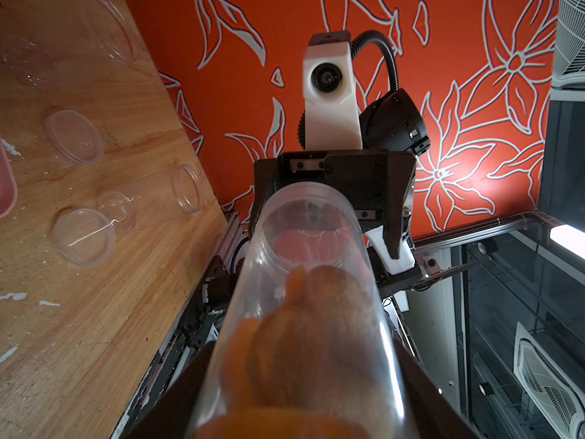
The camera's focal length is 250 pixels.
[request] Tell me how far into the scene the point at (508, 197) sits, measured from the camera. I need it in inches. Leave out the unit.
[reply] 29.5
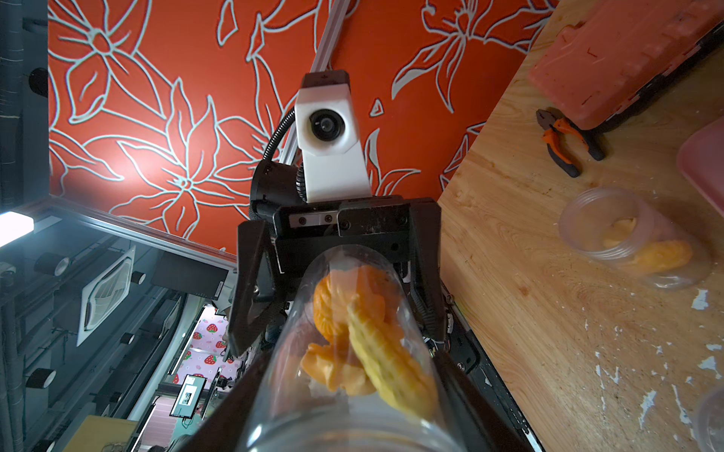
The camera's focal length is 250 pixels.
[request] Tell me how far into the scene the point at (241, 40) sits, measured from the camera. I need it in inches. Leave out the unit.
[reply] 21.5
